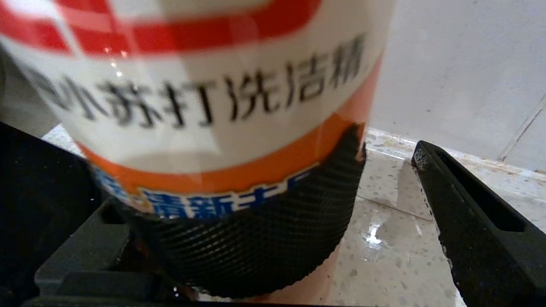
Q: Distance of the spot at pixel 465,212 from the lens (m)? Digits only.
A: 0.10
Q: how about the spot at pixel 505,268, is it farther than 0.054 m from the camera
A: yes
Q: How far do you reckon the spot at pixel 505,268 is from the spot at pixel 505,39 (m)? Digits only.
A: 0.11
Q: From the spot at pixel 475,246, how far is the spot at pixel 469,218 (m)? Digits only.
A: 0.01
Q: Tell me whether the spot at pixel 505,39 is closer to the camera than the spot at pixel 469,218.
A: no
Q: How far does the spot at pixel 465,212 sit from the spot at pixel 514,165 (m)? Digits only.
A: 0.08
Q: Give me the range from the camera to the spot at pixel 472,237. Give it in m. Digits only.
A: 0.09
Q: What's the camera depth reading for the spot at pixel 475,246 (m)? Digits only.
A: 0.09
